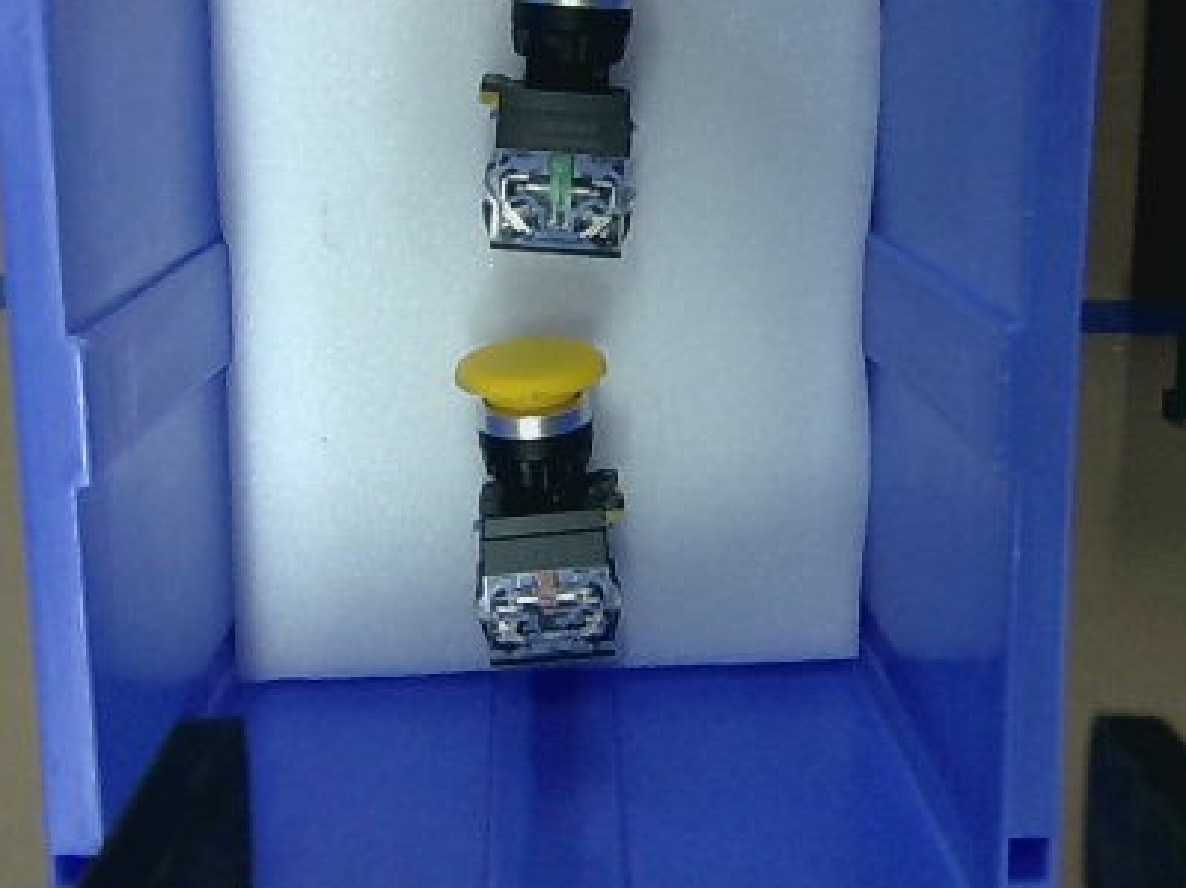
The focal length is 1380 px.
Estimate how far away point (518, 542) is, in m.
0.346
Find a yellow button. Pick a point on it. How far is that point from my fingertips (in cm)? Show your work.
Where the fingertips would meet: at (679, 743), depth: about 16.0 cm
Yellow button: at (521, 375), depth: about 34.7 cm
Forward = object depth - fingertip depth = 34.7 - 16.0 = 18.7 cm
Right of the fingertips: about -2.5 cm
Down from the fingertips: about -2.6 cm
Distance = sqrt(forward^2 + right^2 + down^2) = sqrt(18.7^2 + (-2.5)^2 + (-2.6)^2) = 19.0 cm
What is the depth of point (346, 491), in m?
0.373
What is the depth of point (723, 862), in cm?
30.4
